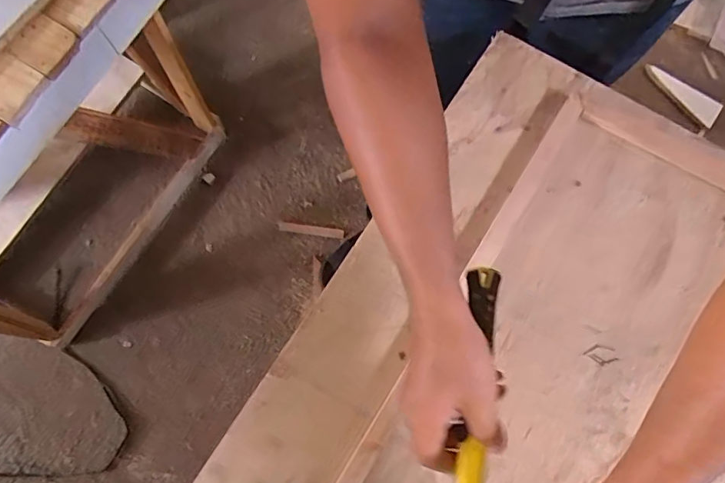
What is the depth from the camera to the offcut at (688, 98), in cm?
143.6
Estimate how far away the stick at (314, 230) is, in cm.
137.6
